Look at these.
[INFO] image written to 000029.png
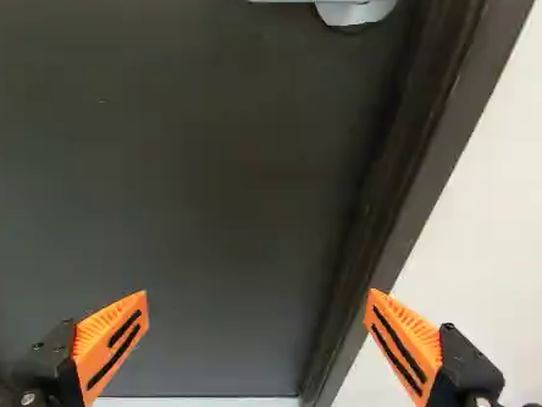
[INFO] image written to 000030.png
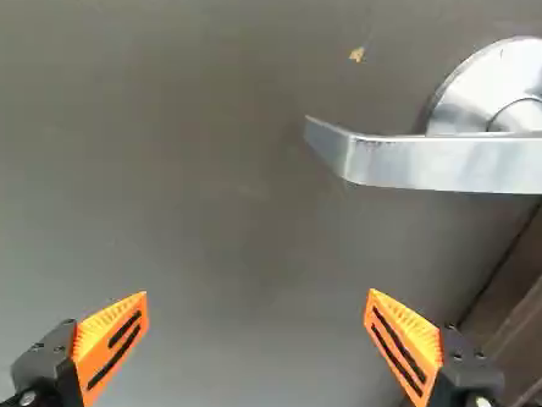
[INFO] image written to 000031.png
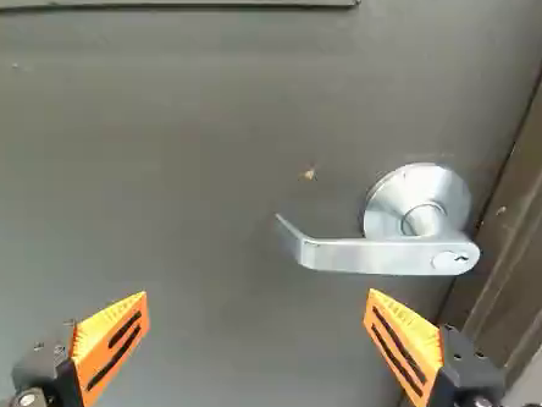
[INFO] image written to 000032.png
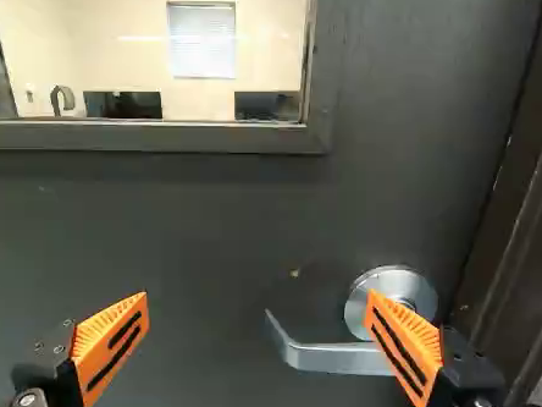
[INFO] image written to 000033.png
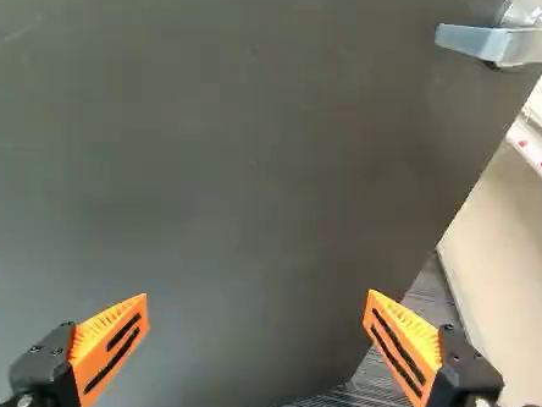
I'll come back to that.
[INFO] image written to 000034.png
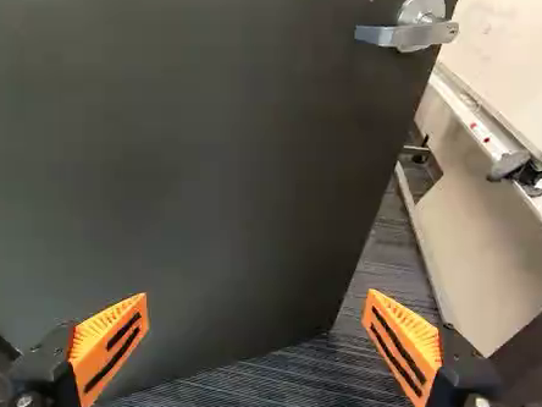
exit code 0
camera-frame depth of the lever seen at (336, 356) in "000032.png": 209 mm.
